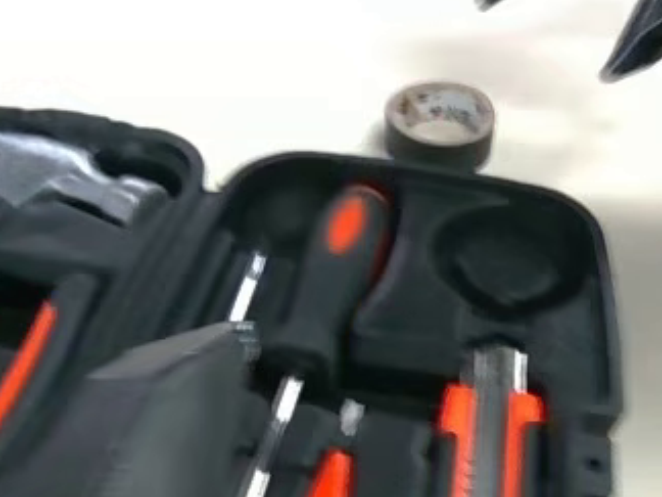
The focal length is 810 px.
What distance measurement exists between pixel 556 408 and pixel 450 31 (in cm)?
24.8

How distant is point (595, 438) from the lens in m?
0.209

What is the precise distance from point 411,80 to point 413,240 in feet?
0.429

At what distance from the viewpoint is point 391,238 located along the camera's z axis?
0.935 ft

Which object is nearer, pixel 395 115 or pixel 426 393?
pixel 426 393

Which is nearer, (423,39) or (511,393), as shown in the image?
(511,393)

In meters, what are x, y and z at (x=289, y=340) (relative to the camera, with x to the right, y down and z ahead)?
(-0.012, 0.027, 0.241)

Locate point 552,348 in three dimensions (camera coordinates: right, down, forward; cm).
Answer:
(6.8, 3.1, 24.2)

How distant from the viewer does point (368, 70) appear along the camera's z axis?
1.278 feet

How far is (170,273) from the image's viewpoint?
0.262 m

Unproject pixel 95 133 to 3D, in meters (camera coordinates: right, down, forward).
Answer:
(-0.086, -0.042, 0.320)

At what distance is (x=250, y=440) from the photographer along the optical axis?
0.221m

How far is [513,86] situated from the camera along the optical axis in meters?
0.389

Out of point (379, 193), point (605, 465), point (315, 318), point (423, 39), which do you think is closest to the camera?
point (605, 465)

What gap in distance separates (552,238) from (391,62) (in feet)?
0.487

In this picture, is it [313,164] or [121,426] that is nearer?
[121,426]

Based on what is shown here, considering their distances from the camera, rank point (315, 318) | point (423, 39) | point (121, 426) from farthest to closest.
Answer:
point (423, 39) > point (315, 318) > point (121, 426)

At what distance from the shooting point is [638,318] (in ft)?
0.914

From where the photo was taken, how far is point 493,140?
0.357m

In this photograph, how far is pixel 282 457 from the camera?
0.217m

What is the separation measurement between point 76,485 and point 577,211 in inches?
9.47

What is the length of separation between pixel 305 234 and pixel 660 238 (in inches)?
5.58

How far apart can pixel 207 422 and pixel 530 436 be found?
149mm
